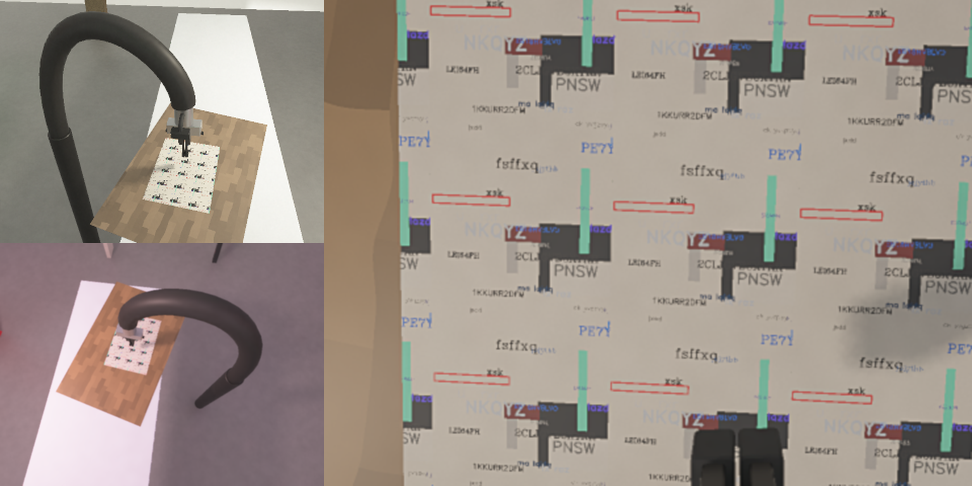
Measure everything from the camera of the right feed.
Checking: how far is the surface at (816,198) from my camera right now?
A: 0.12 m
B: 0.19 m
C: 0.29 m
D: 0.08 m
B
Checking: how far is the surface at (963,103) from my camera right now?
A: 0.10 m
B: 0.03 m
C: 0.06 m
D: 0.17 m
D
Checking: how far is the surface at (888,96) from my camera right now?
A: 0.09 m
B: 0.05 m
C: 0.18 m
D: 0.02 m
C
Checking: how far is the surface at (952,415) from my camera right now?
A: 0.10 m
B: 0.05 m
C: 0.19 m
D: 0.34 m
C
